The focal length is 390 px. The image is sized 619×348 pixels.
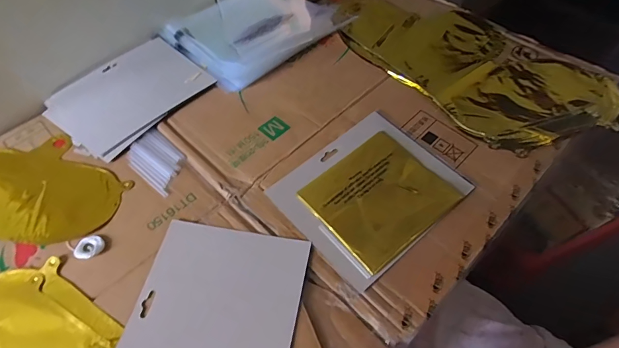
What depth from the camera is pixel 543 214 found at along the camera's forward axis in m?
0.84

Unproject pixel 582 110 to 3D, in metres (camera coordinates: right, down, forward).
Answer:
(0.397, -0.093, 0.568)

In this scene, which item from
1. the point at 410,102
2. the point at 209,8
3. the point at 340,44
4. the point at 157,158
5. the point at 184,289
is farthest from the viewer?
the point at 209,8

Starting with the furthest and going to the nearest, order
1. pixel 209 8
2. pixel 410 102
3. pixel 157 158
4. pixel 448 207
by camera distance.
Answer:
pixel 209 8 > pixel 410 102 > pixel 157 158 > pixel 448 207

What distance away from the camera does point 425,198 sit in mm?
471

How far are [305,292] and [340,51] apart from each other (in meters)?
0.40

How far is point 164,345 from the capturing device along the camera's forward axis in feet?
1.24

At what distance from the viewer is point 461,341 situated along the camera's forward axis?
1.609 ft

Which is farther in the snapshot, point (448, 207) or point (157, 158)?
point (157, 158)

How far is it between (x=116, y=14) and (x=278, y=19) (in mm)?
294

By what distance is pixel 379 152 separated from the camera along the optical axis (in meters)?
0.51

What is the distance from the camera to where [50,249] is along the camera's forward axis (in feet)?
1.48

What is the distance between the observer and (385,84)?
1.950 feet

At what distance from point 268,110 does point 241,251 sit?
222mm

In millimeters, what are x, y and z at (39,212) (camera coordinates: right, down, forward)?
(-338, 48, 490)

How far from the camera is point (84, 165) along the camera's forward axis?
1.712 feet

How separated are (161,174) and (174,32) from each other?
0.29 m

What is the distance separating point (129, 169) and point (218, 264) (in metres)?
0.20

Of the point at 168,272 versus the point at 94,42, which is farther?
the point at 94,42

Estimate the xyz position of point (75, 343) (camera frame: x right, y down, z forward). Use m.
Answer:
(-0.228, 0.165, 0.382)

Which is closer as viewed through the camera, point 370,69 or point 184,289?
point 184,289

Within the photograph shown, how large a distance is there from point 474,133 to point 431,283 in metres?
0.23

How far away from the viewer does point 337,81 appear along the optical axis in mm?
608
